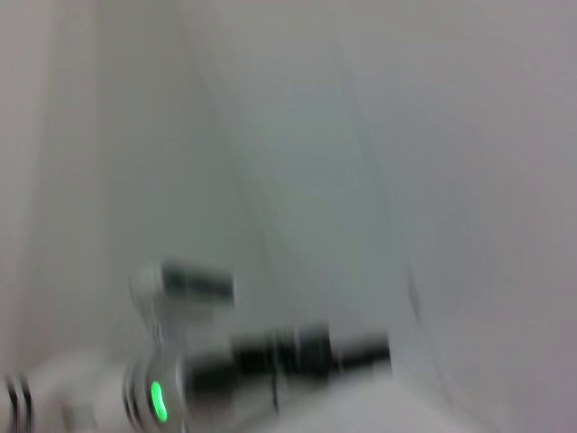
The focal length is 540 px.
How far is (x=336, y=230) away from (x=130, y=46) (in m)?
0.40

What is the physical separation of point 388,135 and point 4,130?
0.54 m

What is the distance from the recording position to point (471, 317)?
58.6 centimetres

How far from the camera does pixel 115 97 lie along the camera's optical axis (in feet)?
2.63

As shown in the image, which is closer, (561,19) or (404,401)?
(561,19)

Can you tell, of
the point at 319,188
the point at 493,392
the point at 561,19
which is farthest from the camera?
the point at 319,188

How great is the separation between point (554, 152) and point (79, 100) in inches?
25.07

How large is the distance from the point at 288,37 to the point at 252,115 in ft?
0.58

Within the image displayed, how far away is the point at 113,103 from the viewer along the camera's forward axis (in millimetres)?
802

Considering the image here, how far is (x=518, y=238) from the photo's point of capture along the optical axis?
488mm

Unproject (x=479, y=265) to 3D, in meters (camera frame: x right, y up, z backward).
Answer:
(0.184, -0.048, -0.547)

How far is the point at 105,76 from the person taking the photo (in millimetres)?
792

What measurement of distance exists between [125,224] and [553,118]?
24.65 inches

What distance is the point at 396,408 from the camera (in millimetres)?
698

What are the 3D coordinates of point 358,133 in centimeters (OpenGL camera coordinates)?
(7.6, 10.1, -65.3)

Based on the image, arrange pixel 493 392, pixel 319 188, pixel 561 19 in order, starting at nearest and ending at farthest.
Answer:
pixel 561 19, pixel 493 392, pixel 319 188

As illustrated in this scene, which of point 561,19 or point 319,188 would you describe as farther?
point 319,188

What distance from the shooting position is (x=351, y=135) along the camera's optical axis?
66.6 centimetres

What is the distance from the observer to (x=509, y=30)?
1.434 ft

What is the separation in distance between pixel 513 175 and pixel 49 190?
64.0 centimetres

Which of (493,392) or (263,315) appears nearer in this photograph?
(493,392)

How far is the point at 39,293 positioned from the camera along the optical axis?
832 millimetres

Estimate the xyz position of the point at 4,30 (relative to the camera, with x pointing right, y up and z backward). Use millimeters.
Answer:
(-396, 256, -751)
